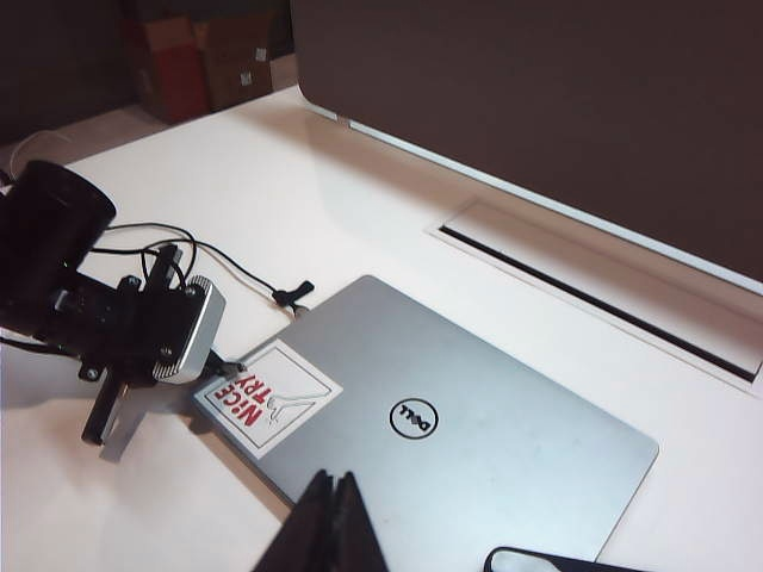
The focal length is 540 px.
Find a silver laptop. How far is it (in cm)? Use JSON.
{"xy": [472, 455], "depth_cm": 42.3}
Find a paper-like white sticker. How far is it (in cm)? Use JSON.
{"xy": [281, 390], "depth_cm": 46.9}
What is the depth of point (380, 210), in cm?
73.2
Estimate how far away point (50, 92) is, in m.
2.667
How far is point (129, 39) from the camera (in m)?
2.603
